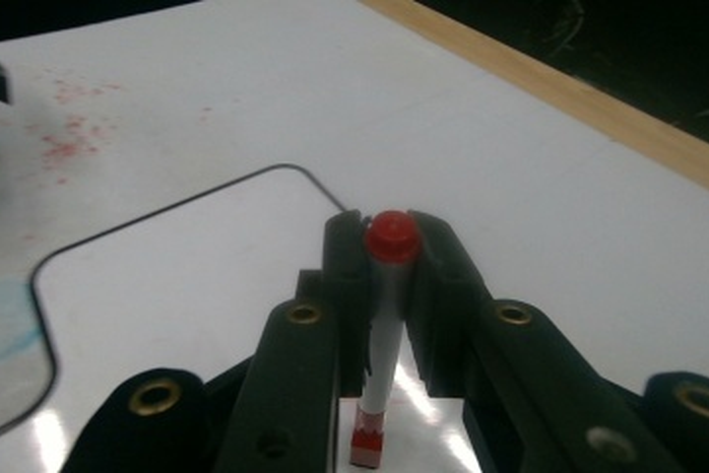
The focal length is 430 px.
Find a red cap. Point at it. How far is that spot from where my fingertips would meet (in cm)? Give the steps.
Where the fingertips would meet: at (381, 261), depth ≈ 11.2 cm
Red cap: at (392, 239), depth ≈ 8.7 cm
Forward = object depth - fingertip depth = 8.7 - 11.2 = -2.5 cm
Right of the fingertips ≈ 0.0 cm
Down from the fingertips ≈ -0.6 cm
Straight-line distance = √(forward² + right² + down²) = √((-2.5)² + 0.0² + (-0.6)²) = 2.6 cm
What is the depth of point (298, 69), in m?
0.37
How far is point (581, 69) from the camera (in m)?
1.71
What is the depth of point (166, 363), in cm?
18.5
